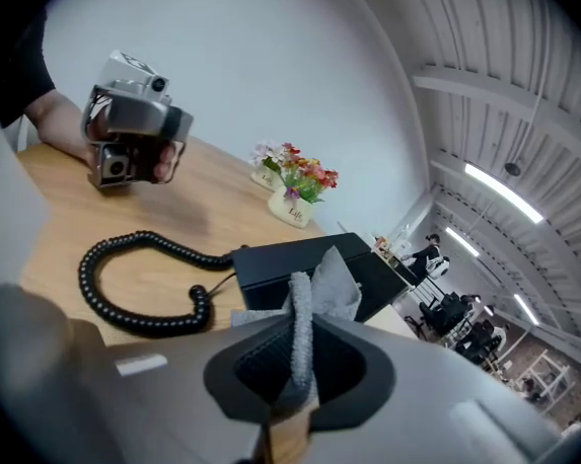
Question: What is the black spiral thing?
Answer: A coiled cord

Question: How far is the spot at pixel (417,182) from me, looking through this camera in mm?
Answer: 2395

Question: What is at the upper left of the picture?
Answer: It's a hand holding a silver and black handheld device.

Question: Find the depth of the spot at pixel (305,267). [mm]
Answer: 156

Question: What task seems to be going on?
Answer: Handling a grey cloth with a gripper

